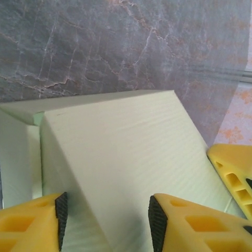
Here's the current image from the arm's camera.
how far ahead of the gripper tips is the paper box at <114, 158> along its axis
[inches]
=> About 0.8 inches.
